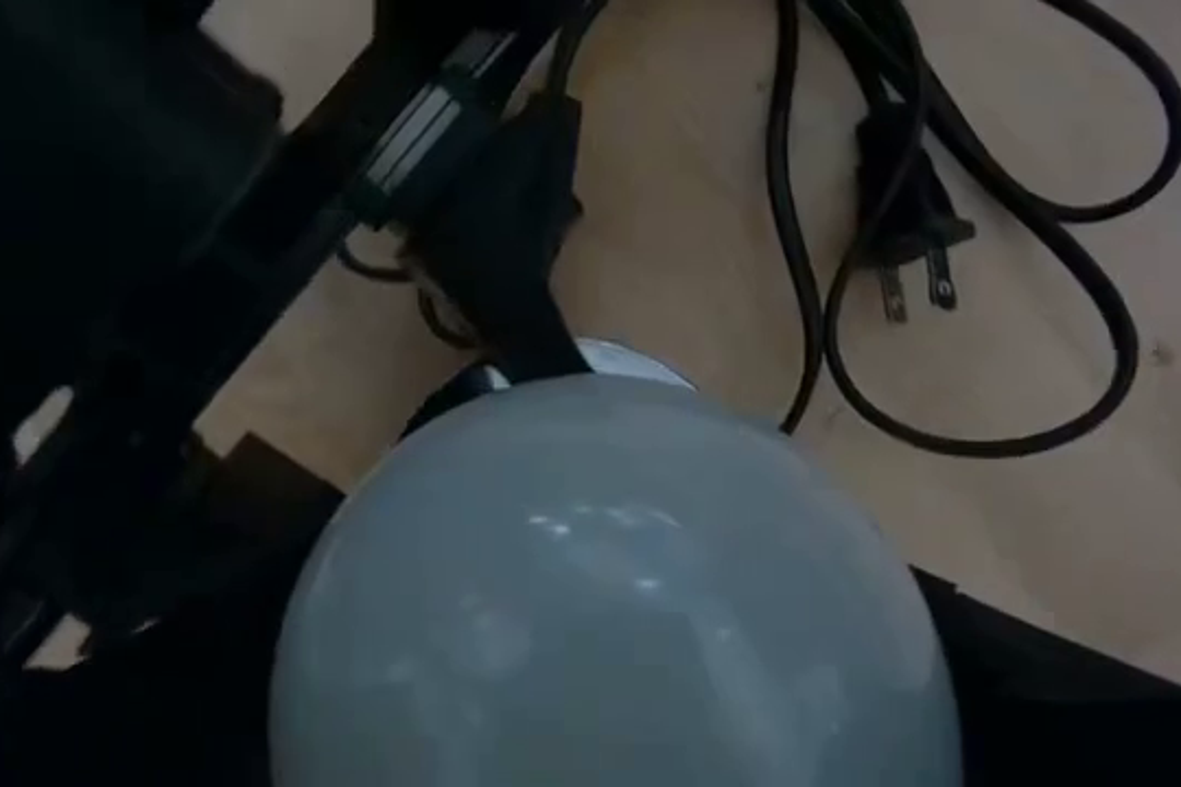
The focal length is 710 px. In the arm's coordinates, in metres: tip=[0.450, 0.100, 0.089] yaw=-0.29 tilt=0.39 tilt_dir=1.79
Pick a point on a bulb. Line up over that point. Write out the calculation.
Bulb: at (615, 591)
Going straight down, the gripper lands at: (568, 518)
Gap right in the picture: about 0.008 m
Gap up in the picture: about 0.004 m
Picture right, in the arm's axes = (cos(yaw), sin(yaw)) = (cos(-0.29), sin(-0.29)) = (0.958, -0.286)
Picture up, in the arm's axes = (-sin(yaw), cos(yaw)) = (0.286, 0.958)
Move = gap right * picture right + gap up * picture up = 0.008 * (0.958, -0.286) + 0.004 * (0.286, 0.958) = (0.009, 0.002) m
Target = tip + move = (0.450, 0.100) + (0.009, 0.002) = (0.459, 0.102) m
Distance to move = sqrt(0.009^2 + 0.002^2) = 0.009 m
Lined up before moving (within 0.02 m)? 0.009 < 0.02, so yes
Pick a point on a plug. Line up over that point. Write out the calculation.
Plug: at (934, 217)
Going straight down, the gripper lands at: (568, 518)
Gap right in the picture: about 0.083 m
Gap up in the picture: about 0.062 m
Picture right, in the arm's axes = (cos(yaw), sin(yaw)) = (cos(-0.29), sin(-0.29)) = (0.958, -0.286)
Picture up, in the arm's axes = (-sin(yaw), cos(yaw)) = (0.286, 0.958)
Move = gap right * picture right + gap up * picture up = 0.083 * (0.958, -0.286) + 0.062 * (0.286, 0.958) = (0.097, 0.036) m
Target = tip + move = (0.450, 0.100) + (0.097, 0.036) = (0.547, 0.136) m
Distance to move = sqrt(0.097^2 + 0.036^2) = 0.103 m
Lined up before moving (within 0.02 m)? 0.103 >= 0.02, so no
